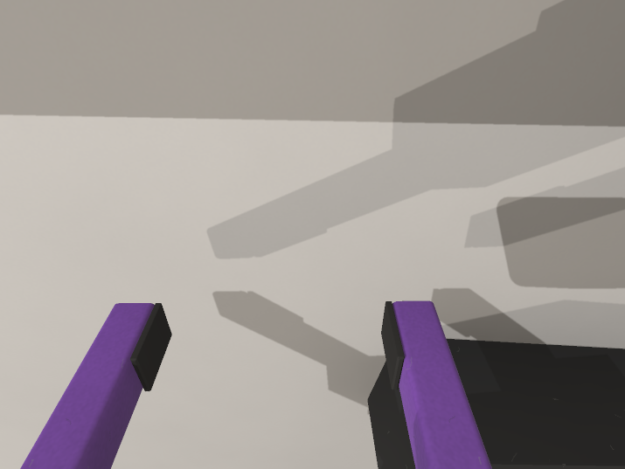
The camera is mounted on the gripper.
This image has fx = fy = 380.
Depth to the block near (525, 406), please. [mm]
120 millimetres
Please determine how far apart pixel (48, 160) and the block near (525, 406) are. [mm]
149 millimetres
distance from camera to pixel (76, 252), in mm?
104 millimetres
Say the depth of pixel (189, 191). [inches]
4 inches
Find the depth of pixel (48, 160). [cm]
9 centimetres
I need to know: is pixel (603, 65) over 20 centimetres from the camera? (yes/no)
No
